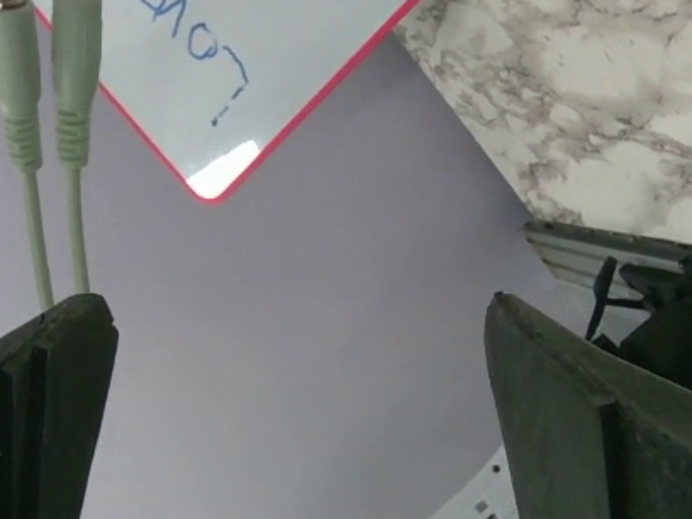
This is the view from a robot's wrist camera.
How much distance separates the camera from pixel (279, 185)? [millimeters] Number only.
766
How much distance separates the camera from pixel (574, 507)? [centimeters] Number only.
10.1
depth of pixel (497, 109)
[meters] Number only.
0.618
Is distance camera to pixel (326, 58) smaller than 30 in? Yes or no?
Yes.
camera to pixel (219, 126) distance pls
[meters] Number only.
0.573
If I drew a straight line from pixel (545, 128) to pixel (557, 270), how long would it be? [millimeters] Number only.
277
